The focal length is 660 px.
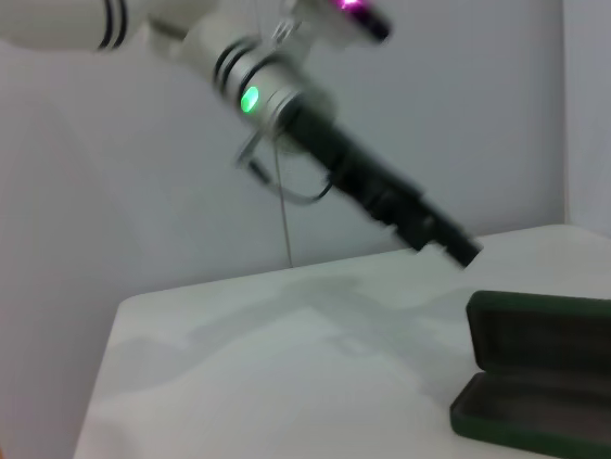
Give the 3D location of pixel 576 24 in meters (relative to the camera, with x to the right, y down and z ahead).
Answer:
(0.316, -0.239, 0.771)

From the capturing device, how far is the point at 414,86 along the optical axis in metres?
0.779

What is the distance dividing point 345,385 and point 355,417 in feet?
0.146

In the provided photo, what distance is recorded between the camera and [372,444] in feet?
1.416

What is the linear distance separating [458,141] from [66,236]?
0.477 metres

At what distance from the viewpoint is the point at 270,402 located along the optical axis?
497mm

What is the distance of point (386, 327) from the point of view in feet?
1.987

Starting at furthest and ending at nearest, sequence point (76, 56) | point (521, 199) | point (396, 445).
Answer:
point (521, 199)
point (76, 56)
point (396, 445)

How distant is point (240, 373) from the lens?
1.784ft

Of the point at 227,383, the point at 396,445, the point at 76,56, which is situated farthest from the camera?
the point at 76,56

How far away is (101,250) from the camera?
0.755 metres

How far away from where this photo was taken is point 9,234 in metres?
0.730

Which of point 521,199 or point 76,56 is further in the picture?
point 521,199

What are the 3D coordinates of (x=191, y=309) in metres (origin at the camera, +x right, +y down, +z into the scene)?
(-0.119, 0.084, 0.691)

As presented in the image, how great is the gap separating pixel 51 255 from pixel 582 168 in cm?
63.7

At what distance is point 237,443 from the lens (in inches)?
17.63

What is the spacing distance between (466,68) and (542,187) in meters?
0.197

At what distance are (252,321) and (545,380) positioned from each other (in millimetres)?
288

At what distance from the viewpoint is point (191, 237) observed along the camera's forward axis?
2.531ft

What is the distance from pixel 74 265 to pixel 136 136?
6.48 inches

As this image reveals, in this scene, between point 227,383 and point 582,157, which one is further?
point 582,157

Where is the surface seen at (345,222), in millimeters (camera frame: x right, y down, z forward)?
(50, -8, 810)
